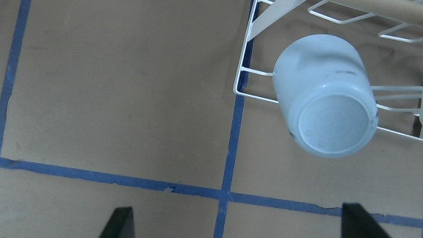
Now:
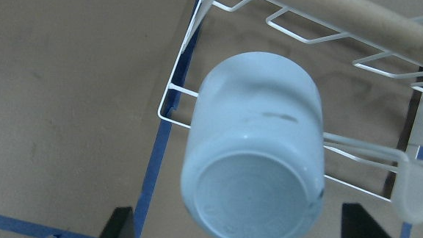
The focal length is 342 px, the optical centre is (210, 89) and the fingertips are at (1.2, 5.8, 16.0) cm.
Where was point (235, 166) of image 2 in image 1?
[323, 104]
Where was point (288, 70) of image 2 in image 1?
[343, 45]
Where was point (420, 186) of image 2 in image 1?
out of view
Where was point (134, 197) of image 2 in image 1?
[223, 154]
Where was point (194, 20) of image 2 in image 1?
[253, 16]
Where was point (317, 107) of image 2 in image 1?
[363, 67]
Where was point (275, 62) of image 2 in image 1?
[331, 40]
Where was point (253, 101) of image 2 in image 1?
[326, 65]
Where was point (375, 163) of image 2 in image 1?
[404, 109]
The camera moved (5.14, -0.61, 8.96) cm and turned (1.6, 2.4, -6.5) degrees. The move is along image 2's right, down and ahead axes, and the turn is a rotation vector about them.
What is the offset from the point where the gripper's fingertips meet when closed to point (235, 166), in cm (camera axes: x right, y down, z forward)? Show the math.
Same point in image 1: (323, 104)
Lens distortion: small
Without the rotation = (323, 104) rotated by (-1.6, -2.4, 6.5) degrees = (305, 125)
Shift in x = 305 - 235 = 70 px
Pixels from centre = 305 - 210 = 95 px
Depth = (focal length * move right - pixels from centre * move ahead) / shift = (342 * 5.14 - 95 * 8.96) / 70 = (1757.88 - 851.2) / 70 = 906.68 / 70 = 13.0 cm
Right of the camera = (x - centre x) * depth / focal length = (235 - 210) * 13.0 / 342 = 1.0 cm
Down from the camera = (y - centre y) * depth / focal length = (166 - 89) * 13.0 / 342 = 2.9 cm
Offset = (right, down, depth) - fingertips = (1.0, 2.9, 13.0) - (1.2, 5.8, 16.0) = (-0.2, -2.9, -3.0) cm
Between the fingers? no
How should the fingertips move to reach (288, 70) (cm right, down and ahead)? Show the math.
Same point in image 1: (343, 45)
Lens distortion: small
Without the rotation = (343, 45) rotated by (-1.6, -2.4, 6.5) degrees = (330, 69)
Shift in x = 330 - 288 = 42 px
Pixels from centre = 330 - 210 = 120 px
Depth = (focal length * move right - pixels from centre * move ahead) / shift = (342 * 5.14 - 120 * 8.96) / 42 = (1757.88 - 1075.2) / 42 = 682.68 / 42 = 16.3 cm
Right of the camera = (x - centre x) * depth / focal length = (288 - 210) * 16.3 / 342 = 3.7 cm
Down from the camera = (y - centre y) * depth / focal length = (70 - 89) * 16.3 / 342 = -0.9 cm
Offset = (right, down, depth) - fingertips = (3.7, -0.9, 16.3) - (1.2, 5.8, 16.0) = (2.5, -6.7, 0.3) cm
Between the fingers? no
